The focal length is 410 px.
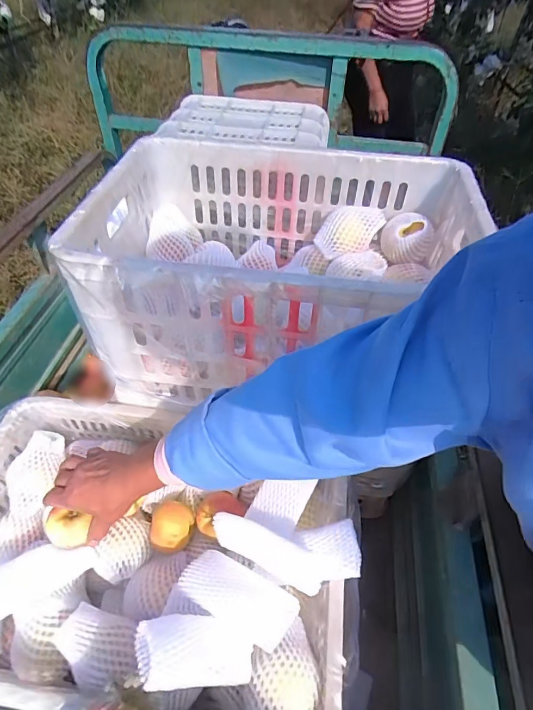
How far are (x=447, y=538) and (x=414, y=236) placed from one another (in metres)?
0.447

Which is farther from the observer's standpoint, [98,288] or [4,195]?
[4,195]

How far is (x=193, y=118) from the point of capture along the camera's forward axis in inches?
33.58

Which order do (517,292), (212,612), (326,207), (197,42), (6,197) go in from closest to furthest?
(517,292), (212,612), (326,207), (197,42), (6,197)

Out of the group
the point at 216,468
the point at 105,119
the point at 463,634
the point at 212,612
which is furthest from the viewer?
the point at 105,119

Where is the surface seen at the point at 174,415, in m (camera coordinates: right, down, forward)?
(-0.144, 0.095, 0.647)

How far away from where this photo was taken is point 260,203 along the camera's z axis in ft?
2.417

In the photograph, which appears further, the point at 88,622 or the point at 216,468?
the point at 88,622

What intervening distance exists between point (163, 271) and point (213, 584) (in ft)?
1.172

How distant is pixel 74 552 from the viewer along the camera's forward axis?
549 millimetres

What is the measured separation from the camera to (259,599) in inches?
18.23

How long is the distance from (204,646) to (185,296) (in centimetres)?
36.8

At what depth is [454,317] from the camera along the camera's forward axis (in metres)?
0.247

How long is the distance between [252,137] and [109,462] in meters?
0.649

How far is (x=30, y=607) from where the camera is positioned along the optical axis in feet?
1.663

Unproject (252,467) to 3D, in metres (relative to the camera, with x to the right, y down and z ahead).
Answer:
(-0.013, 0.109, 0.402)

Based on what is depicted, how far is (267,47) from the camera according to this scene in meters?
0.815

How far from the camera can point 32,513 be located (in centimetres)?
60.6

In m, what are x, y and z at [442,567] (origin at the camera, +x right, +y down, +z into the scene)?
(0.253, 0.306, 0.595)

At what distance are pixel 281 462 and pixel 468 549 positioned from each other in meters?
0.318

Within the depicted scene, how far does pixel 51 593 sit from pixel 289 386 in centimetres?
43.7

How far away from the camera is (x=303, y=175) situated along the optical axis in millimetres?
681
